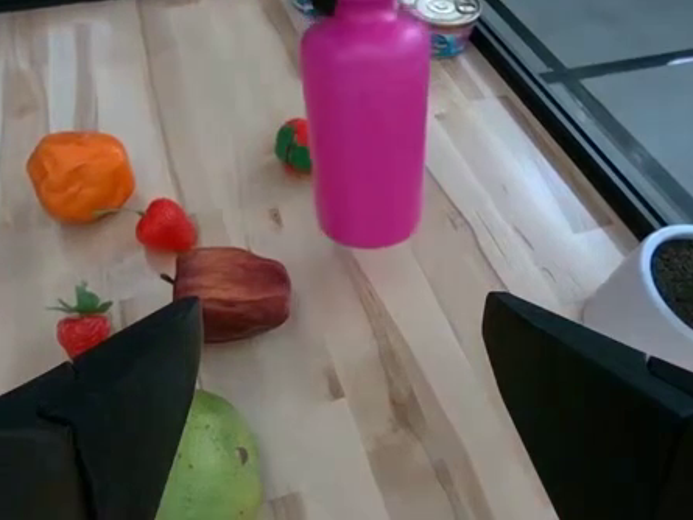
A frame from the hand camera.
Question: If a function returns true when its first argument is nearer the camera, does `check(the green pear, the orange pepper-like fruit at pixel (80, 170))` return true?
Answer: Yes.

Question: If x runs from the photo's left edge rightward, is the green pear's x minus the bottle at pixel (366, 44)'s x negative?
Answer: Yes.

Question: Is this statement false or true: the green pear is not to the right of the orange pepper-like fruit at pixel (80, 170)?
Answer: False.

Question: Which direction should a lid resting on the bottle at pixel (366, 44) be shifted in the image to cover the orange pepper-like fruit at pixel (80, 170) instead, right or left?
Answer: Left.

